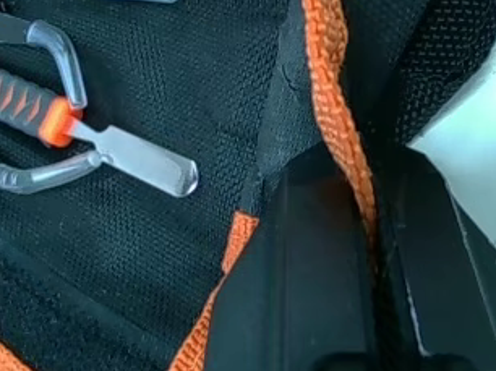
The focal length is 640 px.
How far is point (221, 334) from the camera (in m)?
0.062
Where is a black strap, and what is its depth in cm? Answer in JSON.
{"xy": [466, 23], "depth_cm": 9.8}
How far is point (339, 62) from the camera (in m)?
0.086
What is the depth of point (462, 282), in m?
0.064
